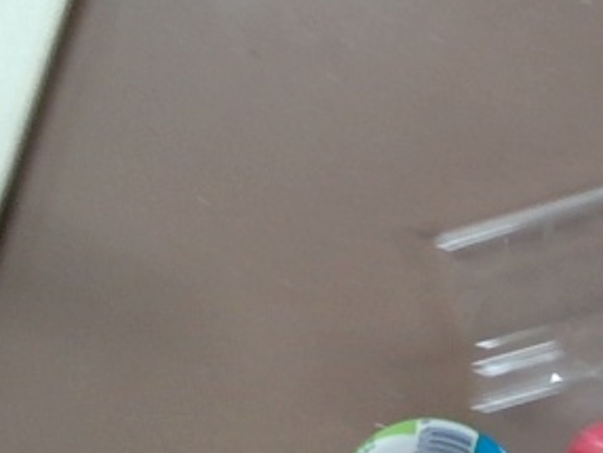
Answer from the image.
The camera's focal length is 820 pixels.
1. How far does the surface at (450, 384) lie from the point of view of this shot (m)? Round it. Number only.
0.48
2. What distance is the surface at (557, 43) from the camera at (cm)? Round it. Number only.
46
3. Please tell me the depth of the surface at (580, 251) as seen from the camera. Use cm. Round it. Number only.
46
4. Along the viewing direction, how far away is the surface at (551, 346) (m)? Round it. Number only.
0.46
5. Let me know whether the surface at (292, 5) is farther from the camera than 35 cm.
yep
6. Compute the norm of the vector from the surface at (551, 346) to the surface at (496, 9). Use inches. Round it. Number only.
8
